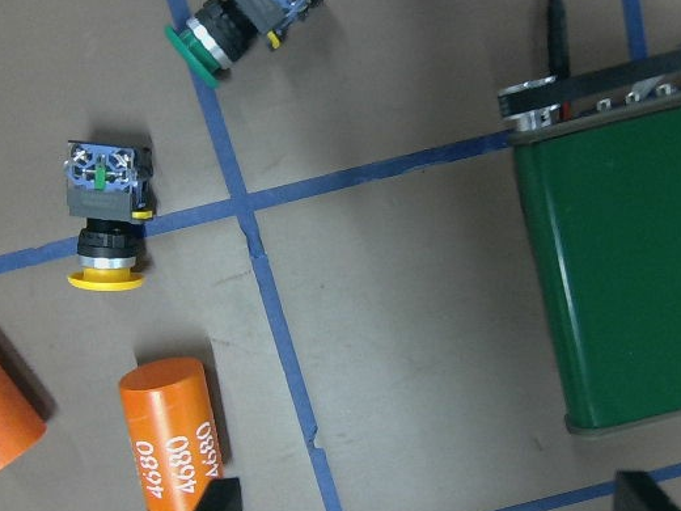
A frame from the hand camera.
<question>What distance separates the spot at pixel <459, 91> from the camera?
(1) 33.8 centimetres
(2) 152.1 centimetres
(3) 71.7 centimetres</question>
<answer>(1) 33.8 centimetres</answer>
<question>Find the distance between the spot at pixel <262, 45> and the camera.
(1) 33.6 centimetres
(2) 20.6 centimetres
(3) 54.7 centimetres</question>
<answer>(1) 33.6 centimetres</answer>
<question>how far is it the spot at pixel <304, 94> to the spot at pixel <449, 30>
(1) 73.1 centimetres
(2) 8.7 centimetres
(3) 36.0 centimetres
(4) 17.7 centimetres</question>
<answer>(2) 8.7 centimetres</answer>
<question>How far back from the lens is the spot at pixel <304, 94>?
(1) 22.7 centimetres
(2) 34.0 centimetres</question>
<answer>(2) 34.0 centimetres</answer>
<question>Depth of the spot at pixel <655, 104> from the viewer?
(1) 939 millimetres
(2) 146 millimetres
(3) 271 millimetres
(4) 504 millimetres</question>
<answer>(3) 271 millimetres</answer>
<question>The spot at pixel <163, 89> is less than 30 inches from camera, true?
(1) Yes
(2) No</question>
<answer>(1) Yes</answer>
